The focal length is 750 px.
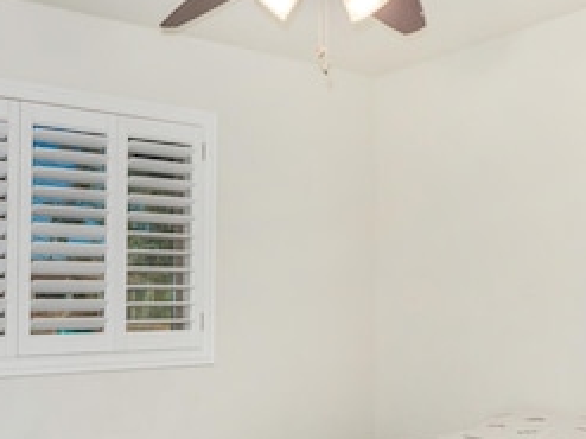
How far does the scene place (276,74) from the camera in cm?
398

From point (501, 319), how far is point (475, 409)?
1.53ft

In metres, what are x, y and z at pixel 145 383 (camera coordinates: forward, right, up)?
(3.30, -0.67, -0.75)

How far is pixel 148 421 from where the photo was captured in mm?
3290

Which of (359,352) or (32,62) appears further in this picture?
(359,352)

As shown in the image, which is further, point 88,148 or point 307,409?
point 307,409

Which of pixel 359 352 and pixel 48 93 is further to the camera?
pixel 359 352

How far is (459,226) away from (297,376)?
111 centimetres

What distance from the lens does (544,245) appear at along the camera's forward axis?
362 cm

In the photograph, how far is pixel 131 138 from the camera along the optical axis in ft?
11.1

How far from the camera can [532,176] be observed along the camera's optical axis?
12.1 ft

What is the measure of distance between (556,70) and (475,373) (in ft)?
4.74

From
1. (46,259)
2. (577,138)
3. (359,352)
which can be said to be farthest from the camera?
(359,352)

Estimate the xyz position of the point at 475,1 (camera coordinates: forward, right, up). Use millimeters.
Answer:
(3398, 728, 884)

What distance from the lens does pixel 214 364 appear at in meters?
3.55

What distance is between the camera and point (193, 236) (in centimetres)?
354

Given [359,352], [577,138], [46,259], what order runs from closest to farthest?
[46,259], [577,138], [359,352]

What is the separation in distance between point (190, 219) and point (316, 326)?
3.14 feet

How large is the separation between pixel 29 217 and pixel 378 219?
6.81ft

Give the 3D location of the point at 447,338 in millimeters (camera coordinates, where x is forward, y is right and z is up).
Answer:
(3954, 769, -623)

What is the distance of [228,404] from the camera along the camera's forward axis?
3587mm

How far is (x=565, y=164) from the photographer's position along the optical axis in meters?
3.59

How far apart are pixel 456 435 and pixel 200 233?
146 cm
